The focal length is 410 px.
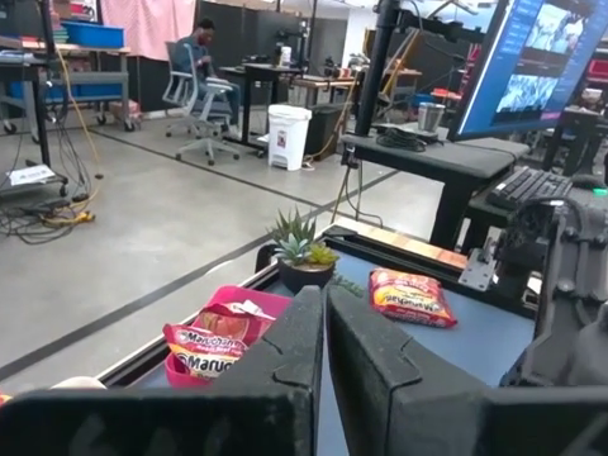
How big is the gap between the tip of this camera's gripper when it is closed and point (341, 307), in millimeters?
19

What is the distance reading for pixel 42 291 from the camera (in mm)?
2057

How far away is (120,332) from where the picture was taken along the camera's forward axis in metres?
1.84

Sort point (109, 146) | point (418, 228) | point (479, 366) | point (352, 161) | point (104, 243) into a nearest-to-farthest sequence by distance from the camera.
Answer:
point (479, 366), point (352, 161), point (104, 243), point (418, 228), point (109, 146)

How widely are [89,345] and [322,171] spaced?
3230 millimetres

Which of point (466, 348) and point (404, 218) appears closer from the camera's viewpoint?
point (466, 348)

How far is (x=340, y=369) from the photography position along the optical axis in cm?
8.8

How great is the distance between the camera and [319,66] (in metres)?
5.23

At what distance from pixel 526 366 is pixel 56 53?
343.4 cm

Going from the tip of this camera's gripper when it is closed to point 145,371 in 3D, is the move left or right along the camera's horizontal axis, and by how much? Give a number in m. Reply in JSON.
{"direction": "left", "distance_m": 0.207}

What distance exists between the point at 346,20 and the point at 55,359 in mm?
5011

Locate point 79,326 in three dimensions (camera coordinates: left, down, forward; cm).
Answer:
(104.5, 45.6, 184.8)

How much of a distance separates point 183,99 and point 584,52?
158.02 inches

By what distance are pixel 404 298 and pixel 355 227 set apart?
0.33m

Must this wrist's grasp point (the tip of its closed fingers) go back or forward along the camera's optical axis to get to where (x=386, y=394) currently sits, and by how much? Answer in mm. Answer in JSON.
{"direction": "back", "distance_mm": 49}

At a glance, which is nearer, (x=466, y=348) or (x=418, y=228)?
(x=466, y=348)

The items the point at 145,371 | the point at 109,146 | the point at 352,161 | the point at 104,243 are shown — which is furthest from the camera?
the point at 109,146

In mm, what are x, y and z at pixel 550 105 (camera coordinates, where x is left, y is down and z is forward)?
(-777, -386, 1322)

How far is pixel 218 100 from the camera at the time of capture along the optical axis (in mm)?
4486

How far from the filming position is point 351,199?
3.78 m

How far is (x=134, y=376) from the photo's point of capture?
0.50m

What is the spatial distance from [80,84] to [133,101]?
88.3 cm

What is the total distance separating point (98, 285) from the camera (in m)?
2.16

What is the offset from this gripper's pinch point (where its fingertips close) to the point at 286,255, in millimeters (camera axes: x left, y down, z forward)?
(35, 25, 574)

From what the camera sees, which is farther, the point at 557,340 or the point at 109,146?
the point at 109,146

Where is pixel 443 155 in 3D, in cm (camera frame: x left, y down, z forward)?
(-41.5, -21.7, 123.9)

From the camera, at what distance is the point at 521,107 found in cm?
117.5
